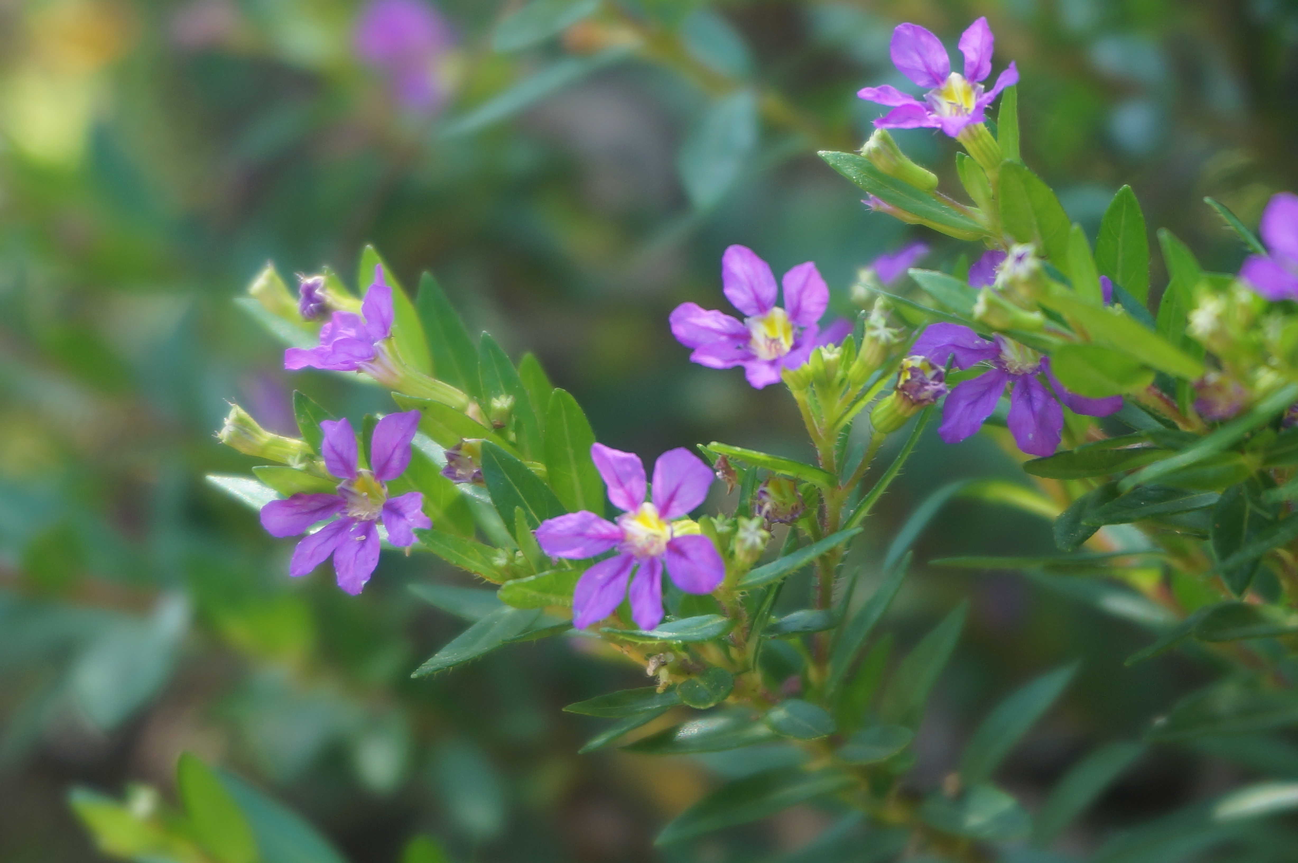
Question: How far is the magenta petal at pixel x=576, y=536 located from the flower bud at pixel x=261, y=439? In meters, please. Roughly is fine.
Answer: About 0.03m, straight-line.

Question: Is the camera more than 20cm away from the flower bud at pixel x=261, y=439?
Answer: no

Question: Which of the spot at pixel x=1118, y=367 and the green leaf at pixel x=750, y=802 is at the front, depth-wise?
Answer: Pretty sure it's the spot at pixel x=1118, y=367.

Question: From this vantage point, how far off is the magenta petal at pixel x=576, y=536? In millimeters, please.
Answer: The depth is 116mm.

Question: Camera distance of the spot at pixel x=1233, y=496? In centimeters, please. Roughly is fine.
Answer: Around 12cm.

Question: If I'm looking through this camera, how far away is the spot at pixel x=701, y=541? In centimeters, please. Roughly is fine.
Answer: Depth: 11cm.

